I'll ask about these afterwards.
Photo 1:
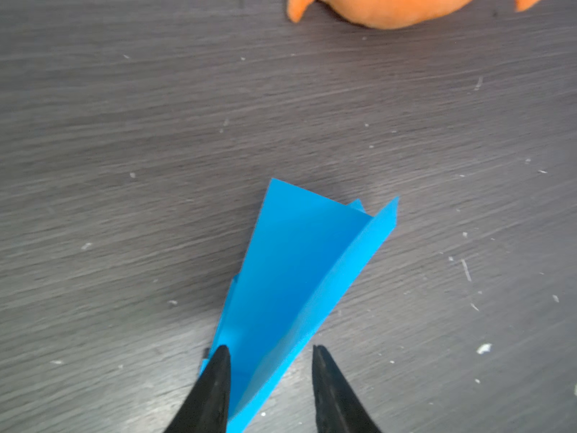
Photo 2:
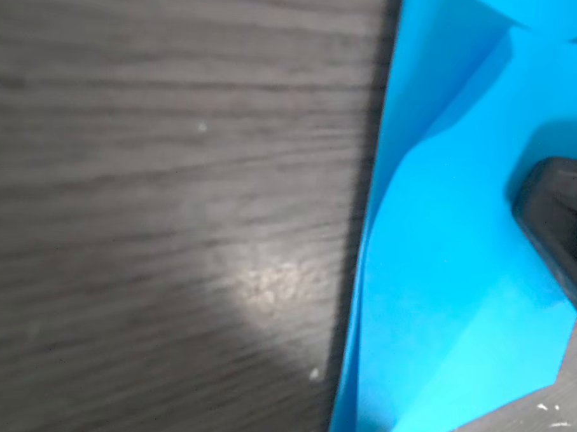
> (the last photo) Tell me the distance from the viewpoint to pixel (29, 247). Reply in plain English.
Depth: 2.2 in.
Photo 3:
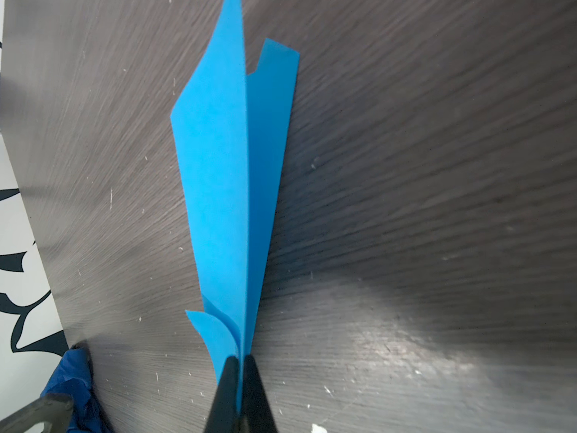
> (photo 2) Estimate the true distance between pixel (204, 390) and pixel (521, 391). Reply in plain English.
Straight line: 4.0 in.
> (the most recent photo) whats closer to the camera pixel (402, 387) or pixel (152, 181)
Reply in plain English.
That's pixel (402, 387).
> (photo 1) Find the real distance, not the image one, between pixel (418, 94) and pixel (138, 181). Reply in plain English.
Straight line: 7.9 in.
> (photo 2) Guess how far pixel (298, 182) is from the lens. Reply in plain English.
I'd estimate 2.7 in.
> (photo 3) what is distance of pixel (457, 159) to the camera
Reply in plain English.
It's roughly 3.5 in from the lens.
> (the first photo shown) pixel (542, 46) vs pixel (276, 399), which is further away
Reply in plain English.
Pixel (542, 46), I'd say.
